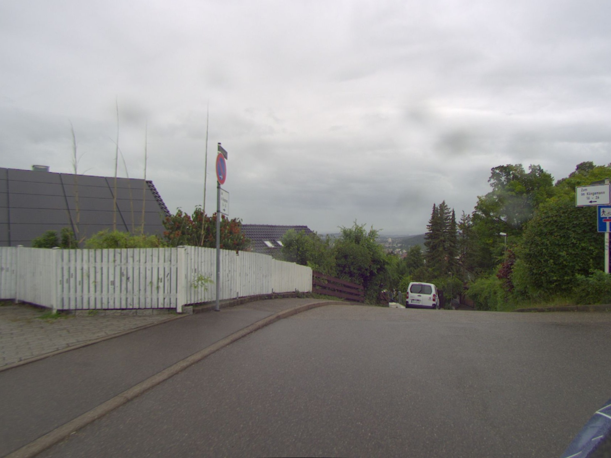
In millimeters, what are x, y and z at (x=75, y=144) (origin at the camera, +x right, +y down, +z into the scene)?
(-4113, -1453, 6733)

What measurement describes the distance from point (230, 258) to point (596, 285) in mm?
8413

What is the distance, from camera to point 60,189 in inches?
575

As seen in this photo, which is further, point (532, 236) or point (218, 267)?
point (532, 236)

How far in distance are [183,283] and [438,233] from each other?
67261 mm

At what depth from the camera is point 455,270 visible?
65666mm

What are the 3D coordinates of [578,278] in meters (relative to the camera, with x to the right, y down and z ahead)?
(6.88, 1.19, 9.60)

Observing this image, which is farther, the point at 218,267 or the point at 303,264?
the point at 303,264

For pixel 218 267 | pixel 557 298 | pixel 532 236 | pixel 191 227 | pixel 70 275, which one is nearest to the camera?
pixel 70 275

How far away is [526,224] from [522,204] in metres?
79.7

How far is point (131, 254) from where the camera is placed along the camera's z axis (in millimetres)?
6409

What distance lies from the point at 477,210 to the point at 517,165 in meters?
11.6

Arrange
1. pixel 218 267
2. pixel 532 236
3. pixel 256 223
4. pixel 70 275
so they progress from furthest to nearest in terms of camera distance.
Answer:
pixel 256 223 > pixel 532 236 > pixel 218 267 > pixel 70 275

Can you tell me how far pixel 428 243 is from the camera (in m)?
69.9

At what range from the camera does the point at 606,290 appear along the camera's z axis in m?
8.73

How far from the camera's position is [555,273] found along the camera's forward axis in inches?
393

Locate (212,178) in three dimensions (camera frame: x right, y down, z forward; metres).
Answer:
(-1.77, -0.93, 7.14)

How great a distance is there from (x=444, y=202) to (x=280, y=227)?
48454 mm

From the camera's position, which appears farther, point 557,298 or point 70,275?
point 557,298

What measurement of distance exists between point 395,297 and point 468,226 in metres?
45.7

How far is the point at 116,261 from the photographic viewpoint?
6.40m

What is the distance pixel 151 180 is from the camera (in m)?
18.1

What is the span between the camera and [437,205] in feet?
229
